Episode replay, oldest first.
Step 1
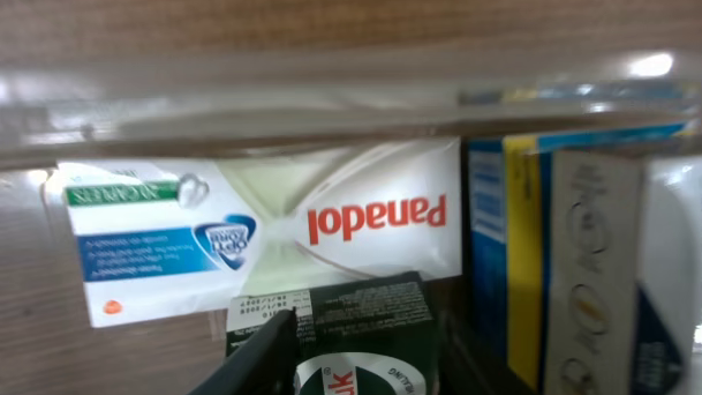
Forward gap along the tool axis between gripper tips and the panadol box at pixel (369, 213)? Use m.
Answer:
0.039 m
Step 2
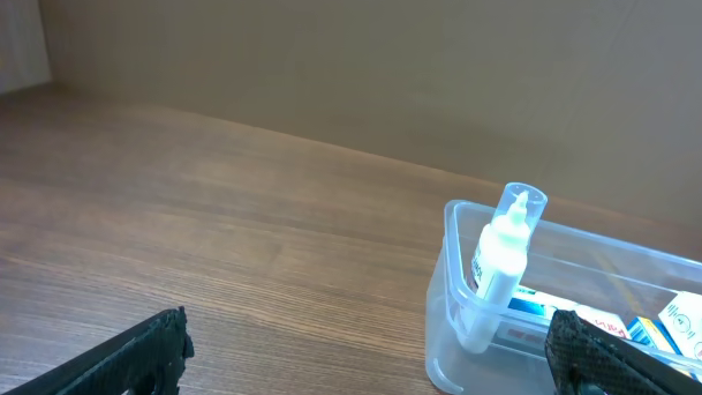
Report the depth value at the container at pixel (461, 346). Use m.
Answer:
0.243 m
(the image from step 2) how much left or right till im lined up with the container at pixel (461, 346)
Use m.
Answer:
right: 0.061 m
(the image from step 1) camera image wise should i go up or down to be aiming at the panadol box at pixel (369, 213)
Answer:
up
